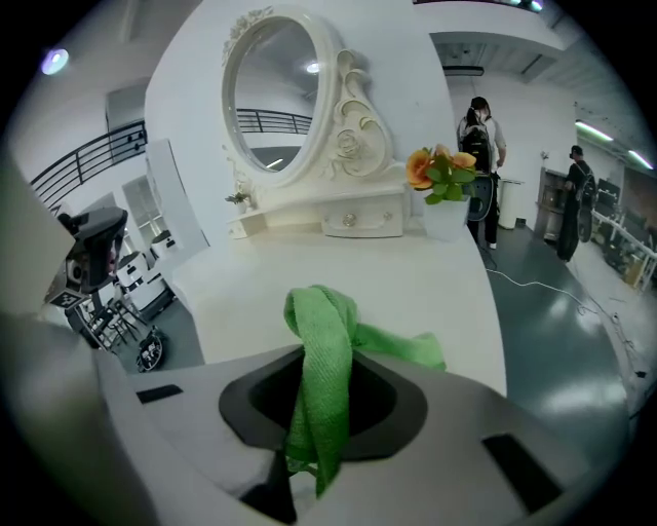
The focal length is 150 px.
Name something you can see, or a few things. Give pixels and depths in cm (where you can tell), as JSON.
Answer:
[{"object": "round mirror", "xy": [272, 92]}, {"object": "cloth", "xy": [326, 348], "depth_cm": 8.1}, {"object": "tabletop", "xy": [340, 263], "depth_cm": 23.4}]

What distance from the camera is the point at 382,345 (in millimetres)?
107

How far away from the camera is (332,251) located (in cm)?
27.4

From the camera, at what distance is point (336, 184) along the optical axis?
372 millimetres

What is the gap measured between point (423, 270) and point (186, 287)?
1.626 ft

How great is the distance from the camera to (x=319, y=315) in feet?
0.307

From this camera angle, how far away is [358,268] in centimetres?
21.2

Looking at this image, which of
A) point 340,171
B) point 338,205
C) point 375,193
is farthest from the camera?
point 340,171

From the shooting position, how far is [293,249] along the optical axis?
1.076ft

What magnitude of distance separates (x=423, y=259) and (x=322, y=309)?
170 mm

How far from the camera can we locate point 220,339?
14.9 centimetres

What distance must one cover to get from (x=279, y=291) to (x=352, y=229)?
174mm

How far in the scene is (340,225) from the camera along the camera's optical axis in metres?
0.299

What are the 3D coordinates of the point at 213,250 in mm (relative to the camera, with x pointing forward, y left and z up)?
(564, 490, 74)

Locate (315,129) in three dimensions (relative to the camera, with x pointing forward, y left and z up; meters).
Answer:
(0.301, 0.032, 0.333)

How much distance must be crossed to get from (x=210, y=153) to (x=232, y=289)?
78.2 cm

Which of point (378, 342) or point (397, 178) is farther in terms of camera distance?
point (397, 178)

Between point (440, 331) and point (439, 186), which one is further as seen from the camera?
point (439, 186)
